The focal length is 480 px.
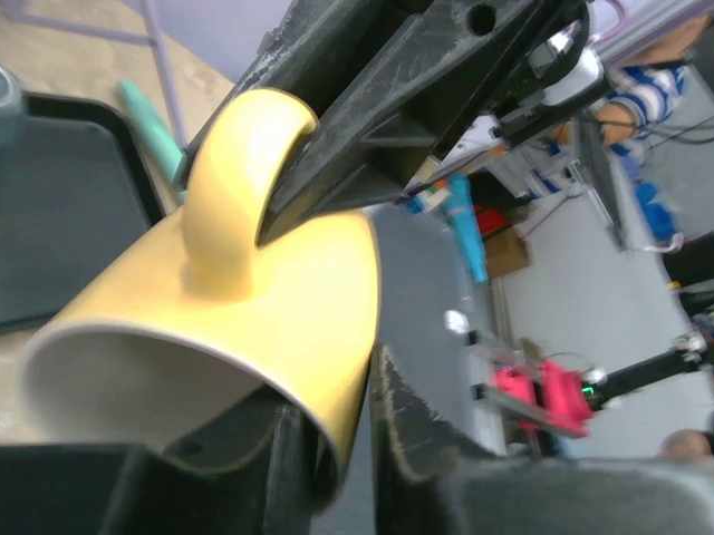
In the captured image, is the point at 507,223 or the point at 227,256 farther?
the point at 507,223

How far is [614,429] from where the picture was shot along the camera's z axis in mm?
2223

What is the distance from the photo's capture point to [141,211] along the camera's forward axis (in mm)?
552

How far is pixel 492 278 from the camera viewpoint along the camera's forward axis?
2.92m

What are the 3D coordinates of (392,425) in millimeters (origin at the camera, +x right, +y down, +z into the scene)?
(6, 27, 83)

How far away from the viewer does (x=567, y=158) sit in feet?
2.45

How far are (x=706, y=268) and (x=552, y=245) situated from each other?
76.9 centimetres

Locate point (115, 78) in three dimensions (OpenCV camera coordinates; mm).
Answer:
(-299, -235, 601)

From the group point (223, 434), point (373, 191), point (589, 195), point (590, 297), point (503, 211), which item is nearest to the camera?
point (223, 434)

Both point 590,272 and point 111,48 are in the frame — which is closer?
point 111,48

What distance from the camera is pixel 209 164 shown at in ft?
0.28

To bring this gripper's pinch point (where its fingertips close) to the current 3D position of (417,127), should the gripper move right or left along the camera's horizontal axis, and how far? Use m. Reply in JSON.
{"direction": "right", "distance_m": 0.023}

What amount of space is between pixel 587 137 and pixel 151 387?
89.1cm

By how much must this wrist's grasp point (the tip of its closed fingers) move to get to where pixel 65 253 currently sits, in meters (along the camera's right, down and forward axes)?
(-0.281, -0.039, 0.325)

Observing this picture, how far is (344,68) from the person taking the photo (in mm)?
146

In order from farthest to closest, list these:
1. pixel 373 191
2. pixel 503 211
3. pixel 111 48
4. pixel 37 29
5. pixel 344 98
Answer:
pixel 503 211 → pixel 111 48 → pixel 37 29 → pixel 373 191 → pixel 344 98

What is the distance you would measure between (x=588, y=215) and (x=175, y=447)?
2967mm

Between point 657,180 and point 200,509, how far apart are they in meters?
3.20

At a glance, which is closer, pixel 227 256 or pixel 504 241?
pixel 227 256

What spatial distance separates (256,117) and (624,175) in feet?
10.07

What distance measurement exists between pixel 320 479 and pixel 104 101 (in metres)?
0.60

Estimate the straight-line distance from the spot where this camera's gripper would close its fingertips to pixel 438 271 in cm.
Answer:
85.0

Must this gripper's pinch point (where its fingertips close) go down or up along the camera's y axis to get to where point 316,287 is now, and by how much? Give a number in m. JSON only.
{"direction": "up", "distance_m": 0.021}

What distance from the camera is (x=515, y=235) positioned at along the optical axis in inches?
107.54

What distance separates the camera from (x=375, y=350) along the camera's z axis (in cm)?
12.9

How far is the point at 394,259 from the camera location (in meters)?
0.88

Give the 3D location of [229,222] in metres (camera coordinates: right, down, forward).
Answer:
(-0.023, -0.008, 0.088)
